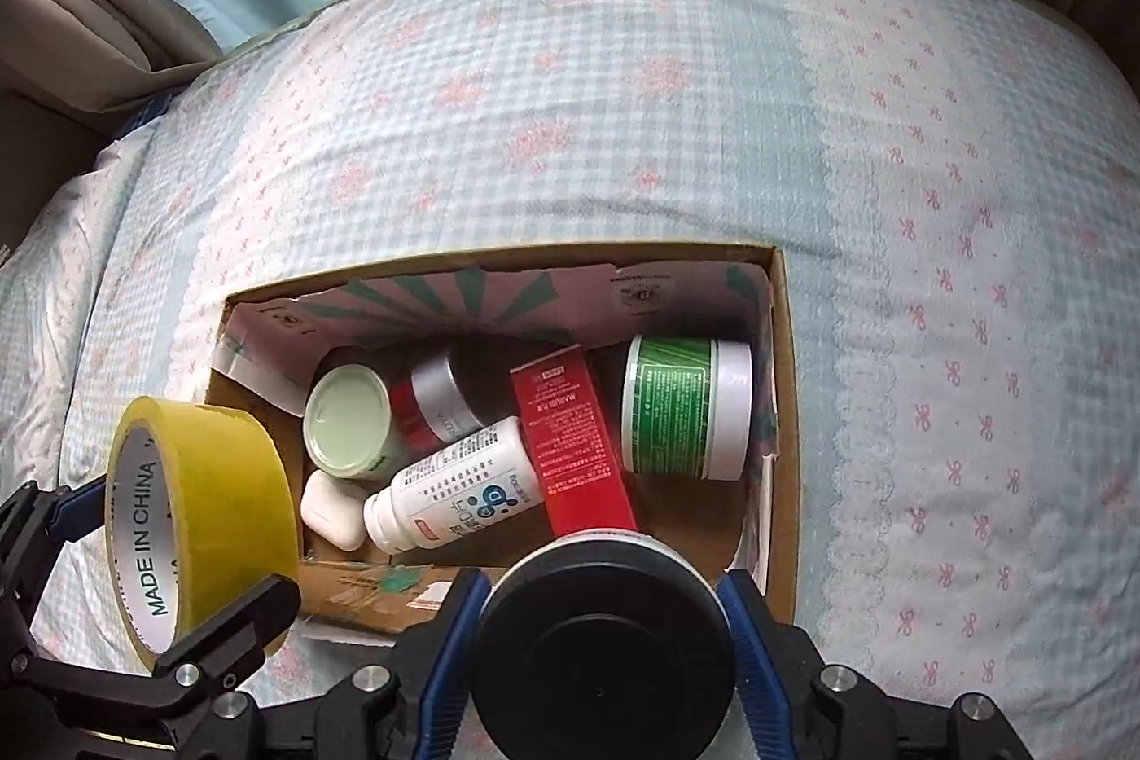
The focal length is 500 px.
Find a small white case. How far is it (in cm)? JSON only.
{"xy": [335, 509], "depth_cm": 29.3}
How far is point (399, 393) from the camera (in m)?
0.264
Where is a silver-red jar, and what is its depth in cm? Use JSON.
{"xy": [436, 403], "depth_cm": 25.6}
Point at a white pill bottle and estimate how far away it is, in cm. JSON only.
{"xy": [453, 496], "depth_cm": 25.2}
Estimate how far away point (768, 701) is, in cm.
7.2
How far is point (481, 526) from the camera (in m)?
0.267
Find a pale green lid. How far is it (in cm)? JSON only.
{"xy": [348, 423], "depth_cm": 27.2}
